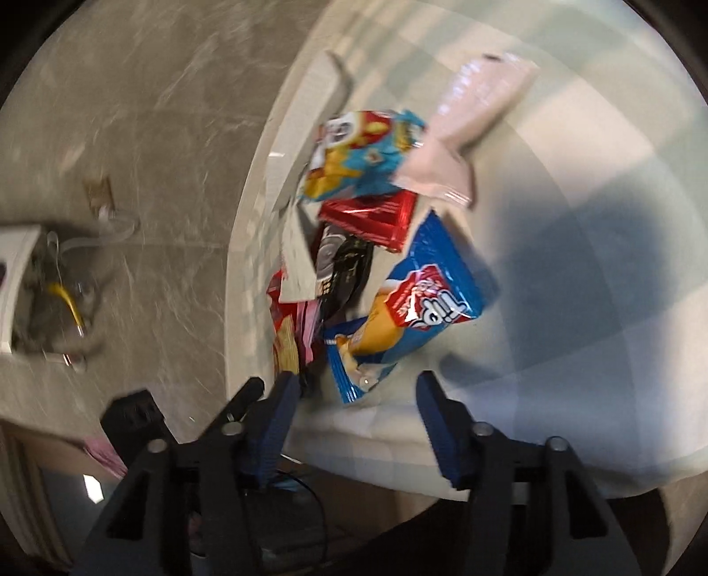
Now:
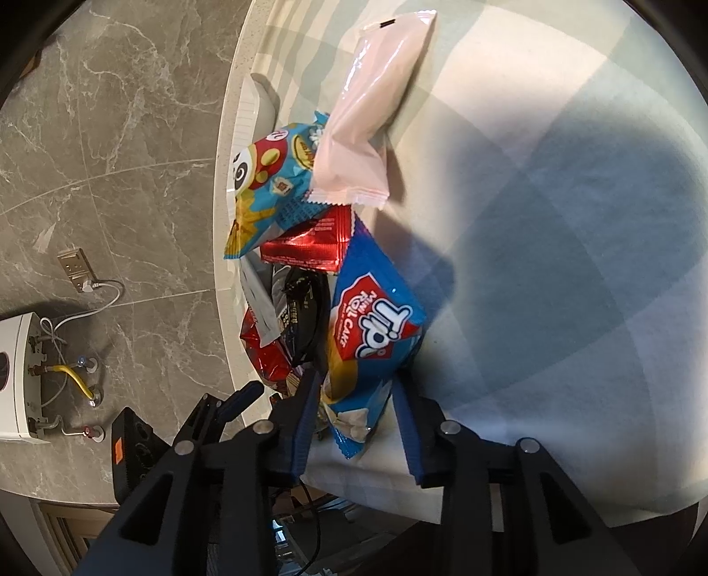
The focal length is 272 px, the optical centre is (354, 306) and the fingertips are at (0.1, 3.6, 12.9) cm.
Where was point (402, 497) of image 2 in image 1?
[400, 469]
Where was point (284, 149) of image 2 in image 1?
[389, 127]
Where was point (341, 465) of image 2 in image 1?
[341, 434]
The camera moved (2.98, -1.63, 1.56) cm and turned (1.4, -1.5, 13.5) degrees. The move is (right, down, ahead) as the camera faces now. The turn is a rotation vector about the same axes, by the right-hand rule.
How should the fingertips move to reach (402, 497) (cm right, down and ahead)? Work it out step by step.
Match in image 1: (400, 469)
Lens distortion: too large to triangulate
Estimated depth ≈ 13.4 cm
Right of the camera ≈ 3.0 cm
Down from the camera ≈ 11.6 cm
Offset = (right, down, depth) − fingertips = (3.0, 11.6, 13.4) − (0.1, 3.6, 12.9) = (2.9, 8.0, 0.5) cm
Would the fingertips close on that exact spot? no
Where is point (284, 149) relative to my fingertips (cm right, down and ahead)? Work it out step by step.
Match in image 1: (389, 127)
Lens distortion: too large to triangulate
Estimated depth ≈ 10.9 cm
Right of the camera ≈ -3.3 cm
Down from the camera ≈ -7.4 cm
Offset = (right, down, depth) − fingertips = (-3.3, -7.4, 10.9) − (0.1, 3.6, 12.9) = (-3.4, -11.0, -2.0) cm
Would the fingertips close on that exact spot? no
